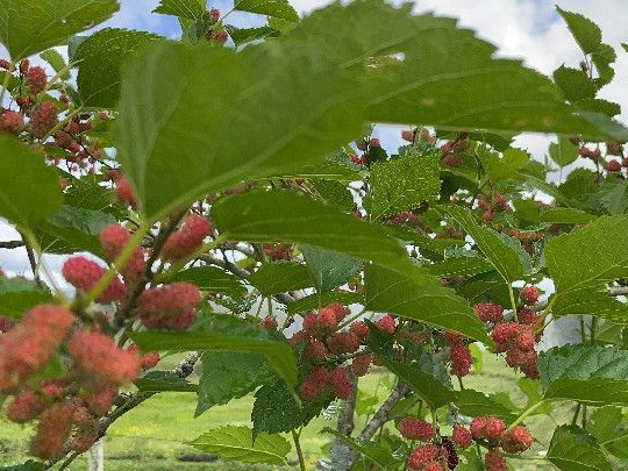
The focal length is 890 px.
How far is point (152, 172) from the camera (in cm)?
23.0
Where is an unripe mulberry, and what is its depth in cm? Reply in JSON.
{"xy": [27, 347], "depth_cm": 22.5}
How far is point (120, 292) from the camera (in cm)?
27.9
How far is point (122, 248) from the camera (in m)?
0.276
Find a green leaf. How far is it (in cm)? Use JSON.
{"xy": [225, 115], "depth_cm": 21.5}
